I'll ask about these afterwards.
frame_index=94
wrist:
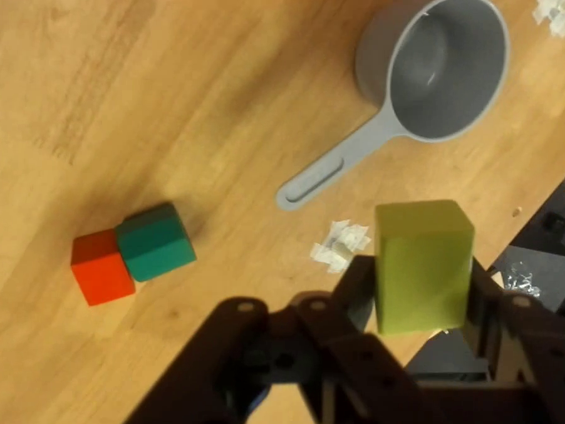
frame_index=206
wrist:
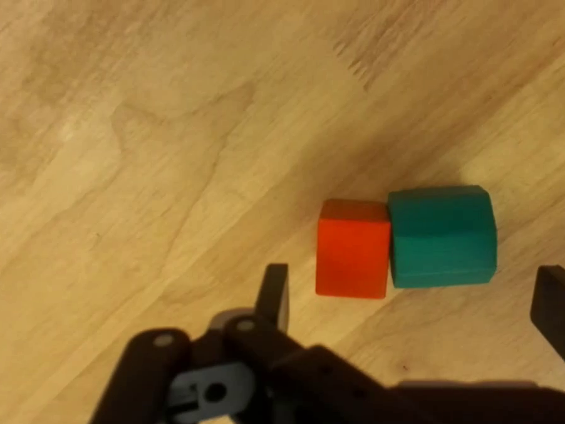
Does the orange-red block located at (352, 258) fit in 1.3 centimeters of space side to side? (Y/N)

N

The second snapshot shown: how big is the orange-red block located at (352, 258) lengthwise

4.1 centimeters

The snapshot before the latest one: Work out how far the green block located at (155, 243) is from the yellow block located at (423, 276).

19.2 centimeters

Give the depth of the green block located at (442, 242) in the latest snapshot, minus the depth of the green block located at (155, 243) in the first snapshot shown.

-10.9 centimeters

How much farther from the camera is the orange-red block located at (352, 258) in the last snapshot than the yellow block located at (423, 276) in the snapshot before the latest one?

3.8 centimeters

